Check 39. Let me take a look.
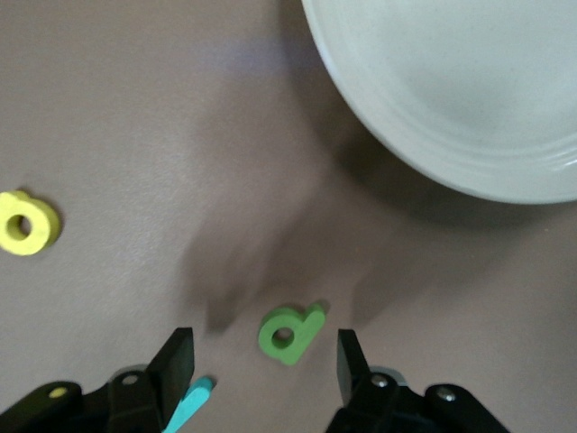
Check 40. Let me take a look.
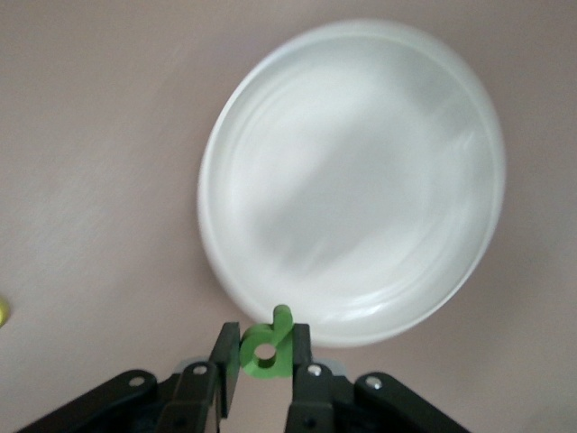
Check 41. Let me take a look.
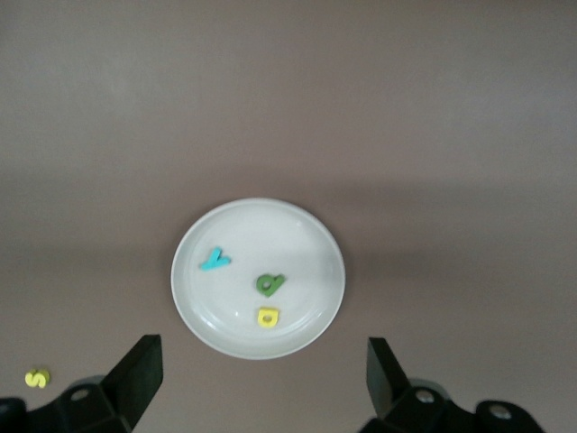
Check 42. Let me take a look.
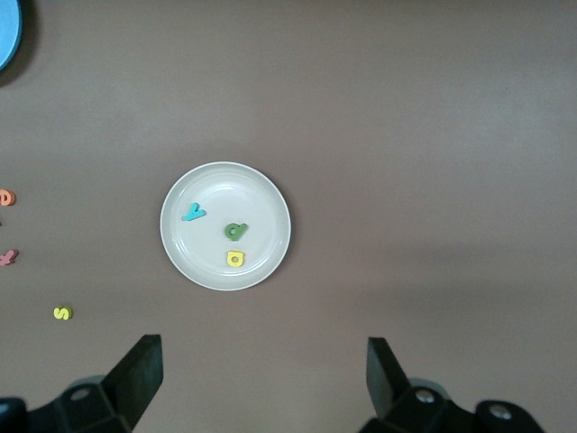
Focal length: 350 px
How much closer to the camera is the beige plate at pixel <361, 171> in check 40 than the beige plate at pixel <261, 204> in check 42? 30.4 cm
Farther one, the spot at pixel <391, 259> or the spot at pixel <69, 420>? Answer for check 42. The spot at pixel <391, 259>
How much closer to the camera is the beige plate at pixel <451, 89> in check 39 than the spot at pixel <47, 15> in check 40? 3.8 cm
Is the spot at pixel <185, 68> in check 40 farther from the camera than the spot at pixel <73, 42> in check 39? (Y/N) Y
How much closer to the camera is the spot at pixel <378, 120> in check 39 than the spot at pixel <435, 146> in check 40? 10.6 cm
